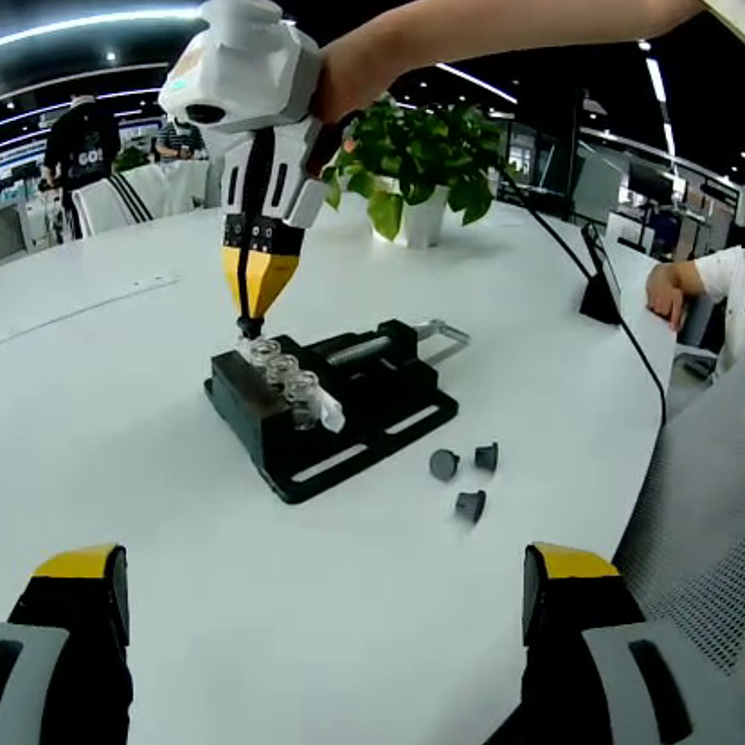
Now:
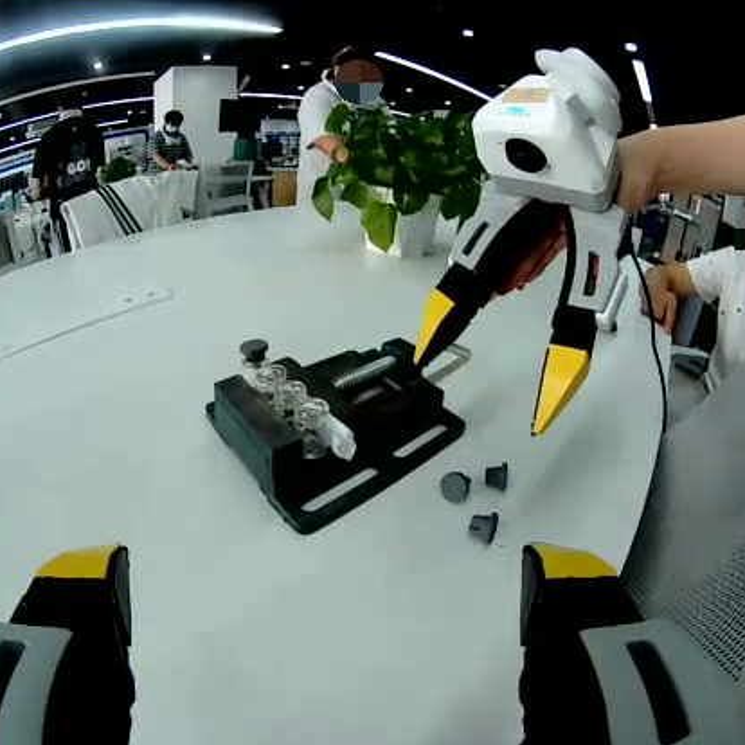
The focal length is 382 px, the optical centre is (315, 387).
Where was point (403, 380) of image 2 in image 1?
[398, 360]
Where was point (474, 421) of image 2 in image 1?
[468, 404]
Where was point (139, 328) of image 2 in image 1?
[145, 310]
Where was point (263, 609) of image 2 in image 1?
[247, 574]
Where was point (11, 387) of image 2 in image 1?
[19, 366]
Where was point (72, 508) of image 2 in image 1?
[71, 477]
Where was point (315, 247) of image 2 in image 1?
[322, 235]
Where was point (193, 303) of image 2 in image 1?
[198, 287]
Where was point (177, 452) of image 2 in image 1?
[174, 425]
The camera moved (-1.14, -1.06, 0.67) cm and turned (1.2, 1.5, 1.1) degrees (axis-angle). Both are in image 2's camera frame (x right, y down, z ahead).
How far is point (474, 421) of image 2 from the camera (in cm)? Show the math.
In image 1: (468, 404)
Lens distortion: too large to triangulate
Depth ≈ 28.2 cm
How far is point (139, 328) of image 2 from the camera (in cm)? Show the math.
In image 1: (145, 310)
Lens distortion: too large to triangulate
Depth ≈ 42.2 cm
